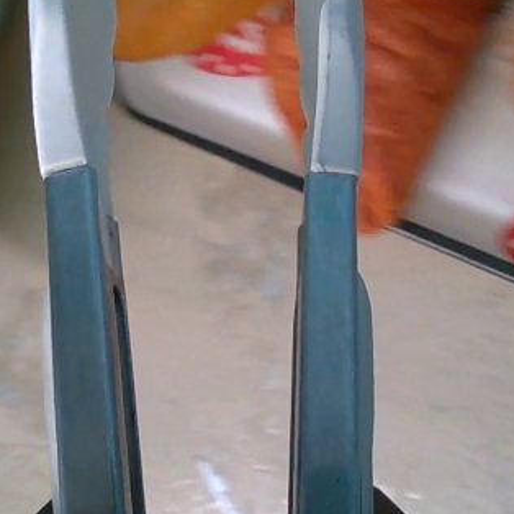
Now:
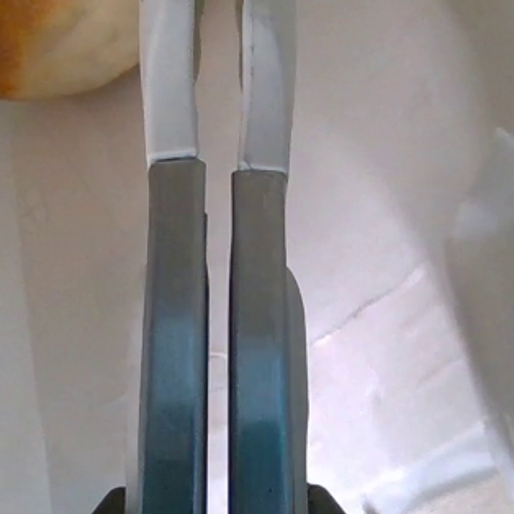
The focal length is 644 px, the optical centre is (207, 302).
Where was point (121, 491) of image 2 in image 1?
on the gripper
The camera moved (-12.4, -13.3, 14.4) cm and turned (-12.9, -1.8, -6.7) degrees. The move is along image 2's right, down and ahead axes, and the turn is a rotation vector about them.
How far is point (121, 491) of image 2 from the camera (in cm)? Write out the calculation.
Same point in image 1: it moves with the camera, so can't triangulate
Depth ≈ 8.8 cm
